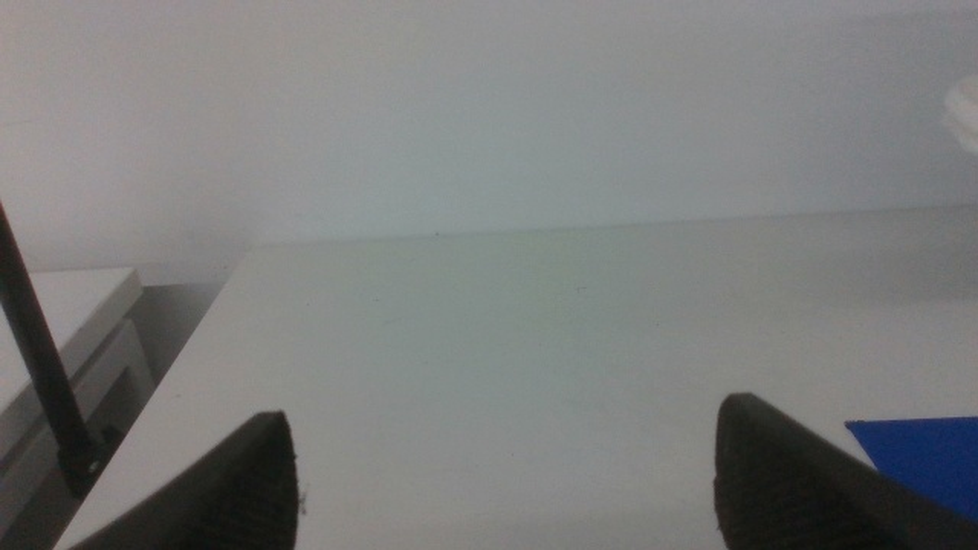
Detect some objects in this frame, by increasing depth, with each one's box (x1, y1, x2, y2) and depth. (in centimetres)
1. blue flat object: [845, 417, 978, 521]; 34.8 cm
2. black metal pole: [0, 203, 104, 497]; 43.6 cm
3. white cabinet: [0, 269, 154, 538]; 55.2 cm

